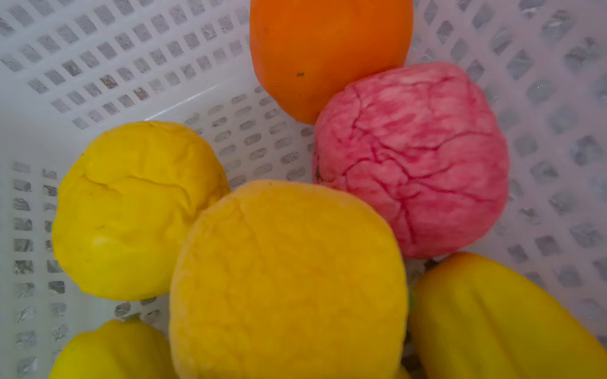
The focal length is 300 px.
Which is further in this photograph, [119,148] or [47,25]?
[47,25]

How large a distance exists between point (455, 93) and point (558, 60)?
31mm

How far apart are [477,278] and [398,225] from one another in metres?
0.030

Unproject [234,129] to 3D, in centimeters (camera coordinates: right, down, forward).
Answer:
(-4.1, -3.3, 17.5)

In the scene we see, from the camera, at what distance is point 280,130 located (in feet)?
0.563

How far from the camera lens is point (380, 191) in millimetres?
94

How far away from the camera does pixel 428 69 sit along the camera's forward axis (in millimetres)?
102

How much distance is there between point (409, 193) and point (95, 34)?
6.41 inches

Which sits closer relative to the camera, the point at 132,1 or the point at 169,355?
the point at 169,355

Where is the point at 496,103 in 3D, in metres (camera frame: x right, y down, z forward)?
(0.072, -0.031, 0.118)

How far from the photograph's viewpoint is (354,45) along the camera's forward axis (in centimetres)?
11.4

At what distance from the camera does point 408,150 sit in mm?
91

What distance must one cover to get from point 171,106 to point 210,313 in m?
0.157

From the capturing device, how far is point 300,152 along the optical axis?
0.543 feet

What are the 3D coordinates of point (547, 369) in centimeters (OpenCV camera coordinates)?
(6.7, 4.7, 9.0)

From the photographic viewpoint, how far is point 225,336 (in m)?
0.061

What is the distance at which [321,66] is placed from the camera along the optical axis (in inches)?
4.61

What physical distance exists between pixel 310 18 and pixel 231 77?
0.286 feet

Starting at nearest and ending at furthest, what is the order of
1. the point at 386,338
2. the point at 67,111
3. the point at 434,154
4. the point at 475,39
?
the point at 386,338 < the point at 434,154 < the point at 475,39 < the point at 67,111

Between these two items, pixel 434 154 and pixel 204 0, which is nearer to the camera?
pixel 434 154

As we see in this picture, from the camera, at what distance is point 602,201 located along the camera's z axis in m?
0.098

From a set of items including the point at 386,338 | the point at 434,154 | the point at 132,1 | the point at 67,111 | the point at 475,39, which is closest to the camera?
the point at 386,338

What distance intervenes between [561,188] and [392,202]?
0.200 ft
